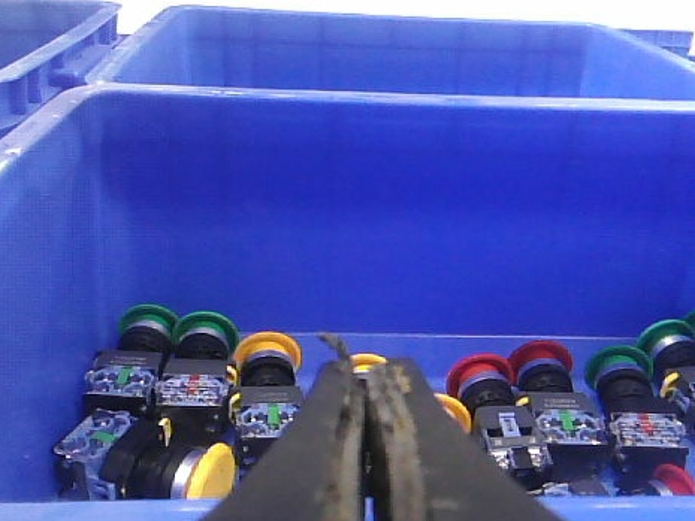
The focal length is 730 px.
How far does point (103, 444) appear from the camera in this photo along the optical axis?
344mm

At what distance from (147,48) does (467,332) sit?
31.4 centimetres

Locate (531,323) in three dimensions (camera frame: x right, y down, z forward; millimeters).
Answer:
(121, 41, 482)

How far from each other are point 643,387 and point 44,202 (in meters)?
0.32

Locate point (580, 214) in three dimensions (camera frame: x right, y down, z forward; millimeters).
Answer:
(143, -28, 447)

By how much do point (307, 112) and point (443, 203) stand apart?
98mm

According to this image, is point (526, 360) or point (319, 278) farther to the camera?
point (319, 278)

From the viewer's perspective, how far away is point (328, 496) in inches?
3.06

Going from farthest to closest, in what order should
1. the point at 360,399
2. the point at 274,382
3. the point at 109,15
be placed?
the point at 109,15
the point at 274,382
the point at 360,399

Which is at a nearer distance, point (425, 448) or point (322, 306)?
point (425, 448)

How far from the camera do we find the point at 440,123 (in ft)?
1.37

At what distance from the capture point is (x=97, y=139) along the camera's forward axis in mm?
401

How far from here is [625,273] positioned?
469 millimetres

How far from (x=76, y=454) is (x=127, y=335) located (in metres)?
0.09

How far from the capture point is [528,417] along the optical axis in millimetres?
371

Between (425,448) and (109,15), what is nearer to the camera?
(425,448)

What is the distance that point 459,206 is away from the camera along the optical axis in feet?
1.44

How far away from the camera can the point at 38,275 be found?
1.077 feet

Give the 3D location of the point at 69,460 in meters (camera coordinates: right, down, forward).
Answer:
(-0.125, 0.090, 0.338)

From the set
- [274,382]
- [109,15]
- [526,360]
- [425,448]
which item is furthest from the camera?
[109,15]

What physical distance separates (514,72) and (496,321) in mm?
343

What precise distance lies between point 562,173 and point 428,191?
0.08 metres

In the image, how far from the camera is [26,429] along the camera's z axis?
0.31 m
